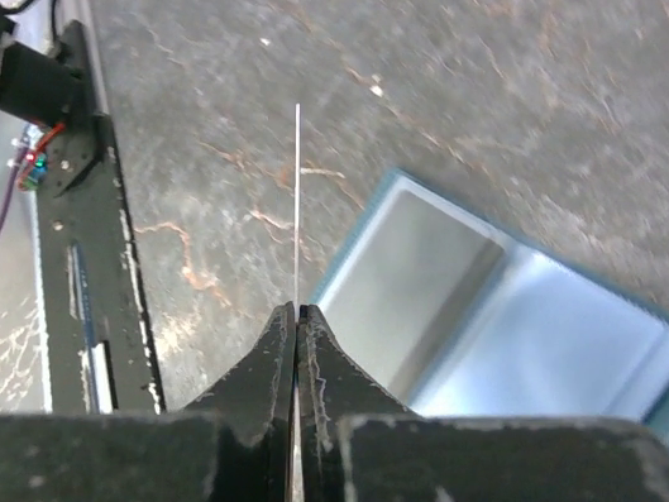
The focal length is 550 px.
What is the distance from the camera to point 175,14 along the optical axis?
444mm

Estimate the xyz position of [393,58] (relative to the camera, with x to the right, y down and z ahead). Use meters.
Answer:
(0.031, -0.103, 0.296)

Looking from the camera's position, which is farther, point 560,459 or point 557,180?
point 557,180

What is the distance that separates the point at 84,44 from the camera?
0.524 meters

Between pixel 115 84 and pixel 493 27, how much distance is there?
34.7 centimetres

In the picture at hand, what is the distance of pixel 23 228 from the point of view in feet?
1.668

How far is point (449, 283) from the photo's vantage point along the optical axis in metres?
0.231

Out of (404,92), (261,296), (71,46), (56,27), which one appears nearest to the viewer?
(404,92)

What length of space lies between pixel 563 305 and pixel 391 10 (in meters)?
0.190

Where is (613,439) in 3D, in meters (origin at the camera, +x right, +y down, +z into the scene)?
(0.017, 0.011, 0.034)

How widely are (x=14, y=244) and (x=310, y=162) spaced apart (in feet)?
1.176

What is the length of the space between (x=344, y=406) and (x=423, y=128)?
215mm

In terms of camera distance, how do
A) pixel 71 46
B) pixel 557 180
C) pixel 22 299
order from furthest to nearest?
pixel 71 46 → pixel 22 299 → pixel 557 180

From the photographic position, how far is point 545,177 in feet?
0.761

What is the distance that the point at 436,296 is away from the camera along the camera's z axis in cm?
23.2

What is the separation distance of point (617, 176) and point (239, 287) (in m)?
0.202

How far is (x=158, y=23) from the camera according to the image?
45.8 centimetres

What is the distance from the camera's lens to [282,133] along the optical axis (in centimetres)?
33.2

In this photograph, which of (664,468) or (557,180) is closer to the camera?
(664,468)

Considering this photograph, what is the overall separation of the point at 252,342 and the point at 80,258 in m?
0.209

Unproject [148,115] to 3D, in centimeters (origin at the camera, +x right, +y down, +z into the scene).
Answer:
(-15.0, -10.9, 43.1)

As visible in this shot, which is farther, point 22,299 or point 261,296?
point 22,299

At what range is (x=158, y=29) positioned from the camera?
0.453m
